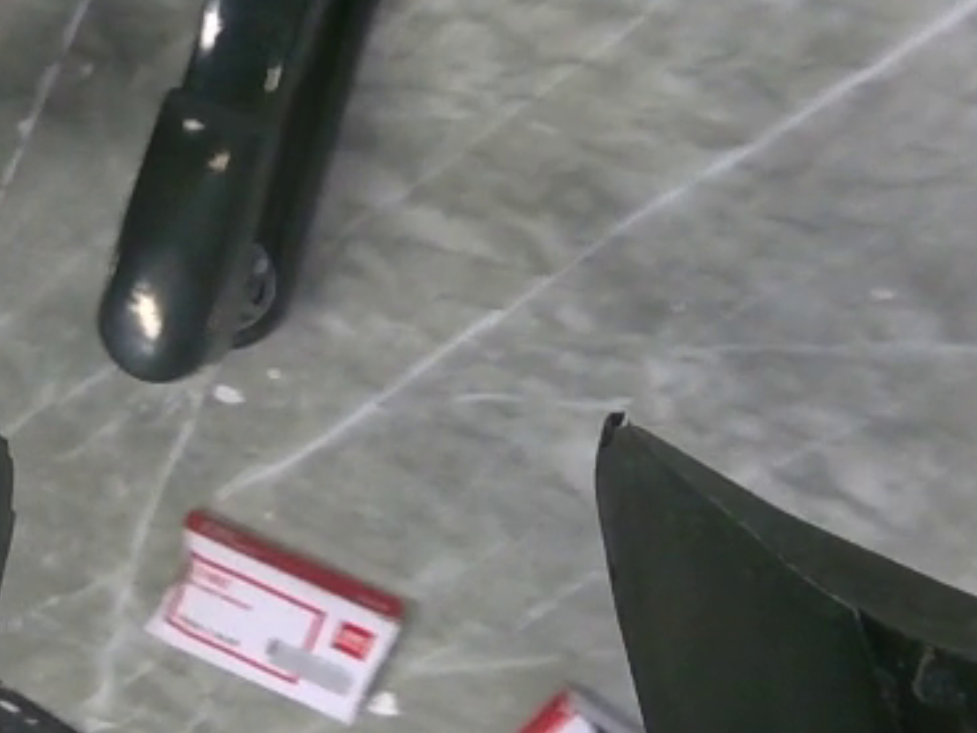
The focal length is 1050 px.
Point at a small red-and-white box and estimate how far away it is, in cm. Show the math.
Position in the image: (305, 631)
Endpoints: (184, 577), (382, 665)
Size in the image = √((382 − 184)² + (665 − 577)²) = 217 px
True size ≈ 6.2 cm
Distance = focal length × true size / size in the image = 1050 × 6.2 / 217 = 30.0 cm
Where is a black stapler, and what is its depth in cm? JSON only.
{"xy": [247, 133], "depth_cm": 22.1}
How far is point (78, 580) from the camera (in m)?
0.32
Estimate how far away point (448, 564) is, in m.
0.30
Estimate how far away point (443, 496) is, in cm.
29.0
